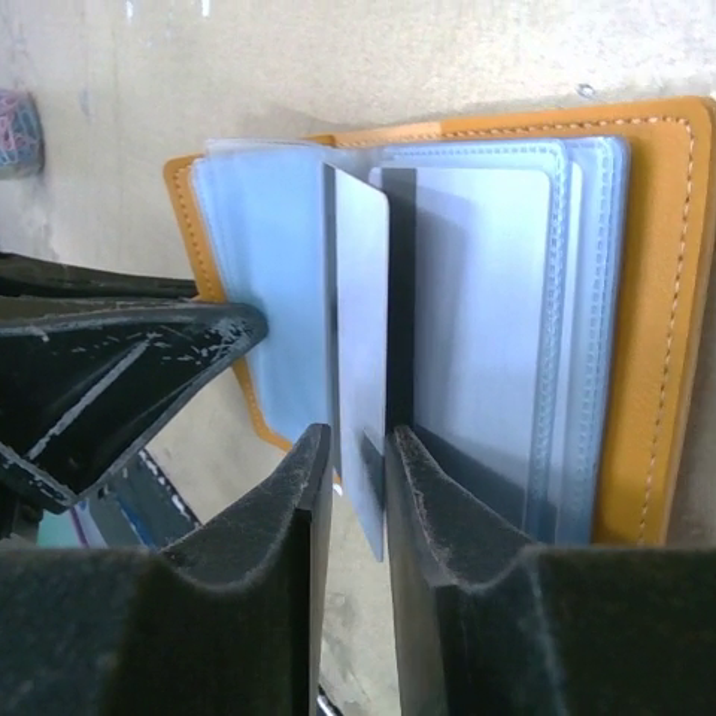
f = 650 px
**distance camera the tan-brown leather-like bifold card holder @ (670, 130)
(in mm)**
About 94 millimeters

**How far is the tan-brown leather-like bifold card holder displaced sideways from the gripper fingers, in mm?**
46 millimeters to the right

